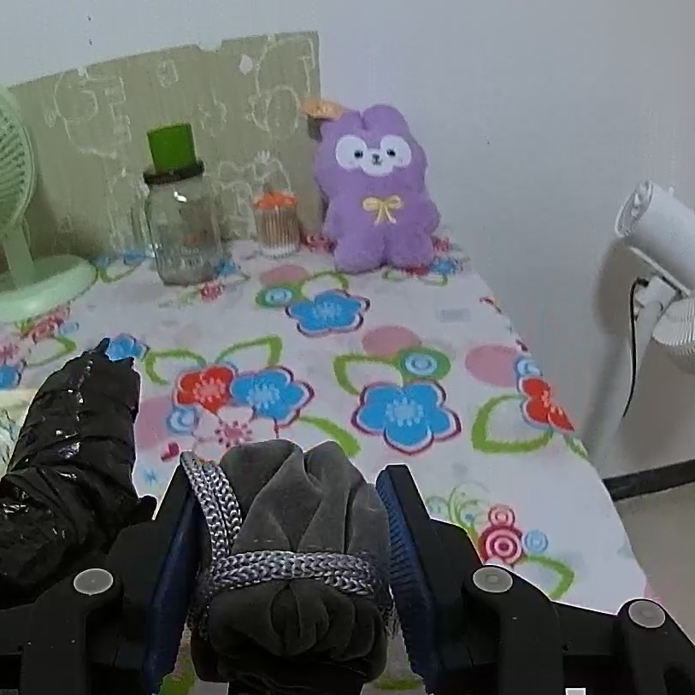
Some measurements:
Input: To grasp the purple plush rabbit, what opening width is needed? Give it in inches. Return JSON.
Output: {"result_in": 4.6}
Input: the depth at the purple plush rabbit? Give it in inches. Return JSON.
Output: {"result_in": 23.1}
